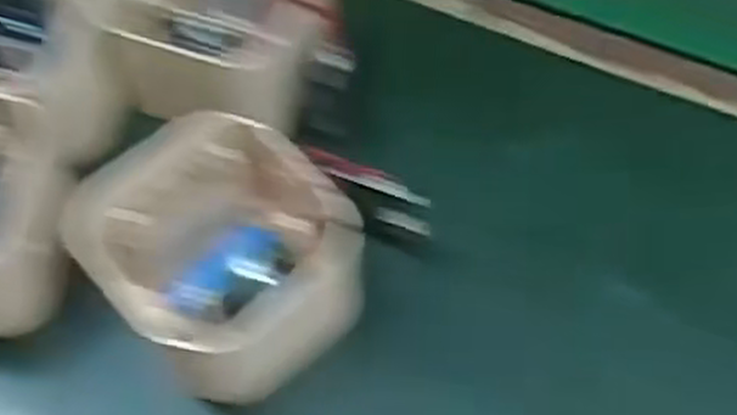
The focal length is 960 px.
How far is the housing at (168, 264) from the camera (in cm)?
40.1
